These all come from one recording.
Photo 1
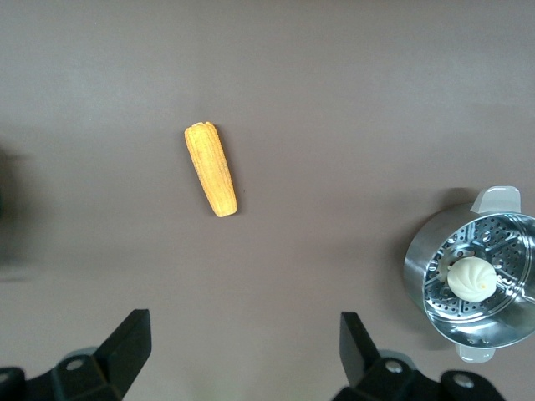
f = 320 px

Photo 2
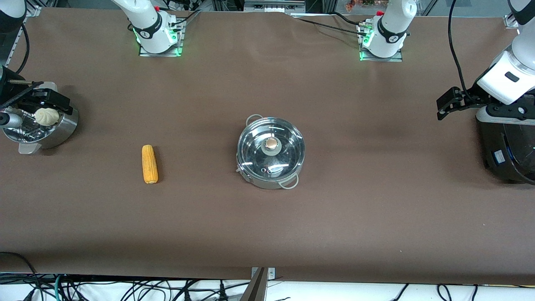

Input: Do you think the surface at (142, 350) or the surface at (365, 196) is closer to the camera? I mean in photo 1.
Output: surface at (142, 350)
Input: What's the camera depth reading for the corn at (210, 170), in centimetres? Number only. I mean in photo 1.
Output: 50.7
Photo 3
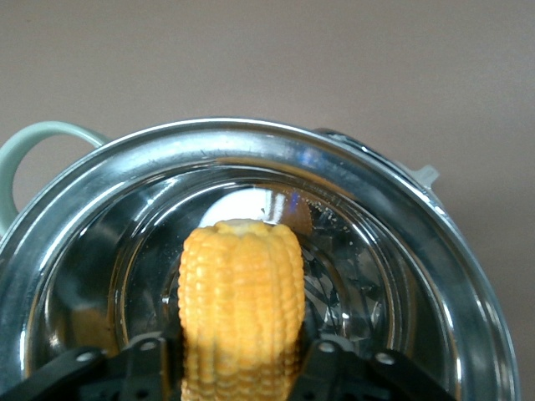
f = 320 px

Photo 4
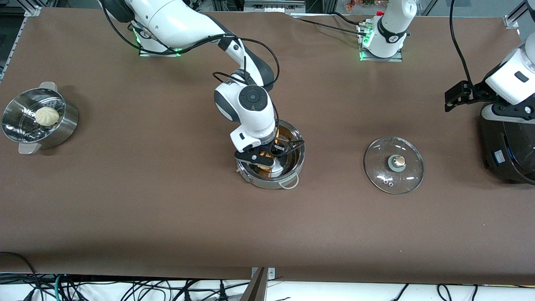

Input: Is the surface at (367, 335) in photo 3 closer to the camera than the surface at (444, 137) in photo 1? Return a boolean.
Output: true
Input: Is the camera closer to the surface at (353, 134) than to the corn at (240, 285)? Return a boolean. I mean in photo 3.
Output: false
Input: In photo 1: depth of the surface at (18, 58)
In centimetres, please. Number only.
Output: 51.0
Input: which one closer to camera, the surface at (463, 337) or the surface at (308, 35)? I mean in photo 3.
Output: surface at (463, 337)
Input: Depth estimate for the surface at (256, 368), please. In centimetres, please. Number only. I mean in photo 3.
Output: 12.3
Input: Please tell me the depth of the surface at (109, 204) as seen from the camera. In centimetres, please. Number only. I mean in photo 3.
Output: 14.6
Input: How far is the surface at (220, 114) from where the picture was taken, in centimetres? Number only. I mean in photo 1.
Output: 53.1
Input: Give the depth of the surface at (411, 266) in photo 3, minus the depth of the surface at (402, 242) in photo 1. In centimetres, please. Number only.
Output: -44.0
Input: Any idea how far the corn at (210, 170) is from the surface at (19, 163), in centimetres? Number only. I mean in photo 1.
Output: 33.6
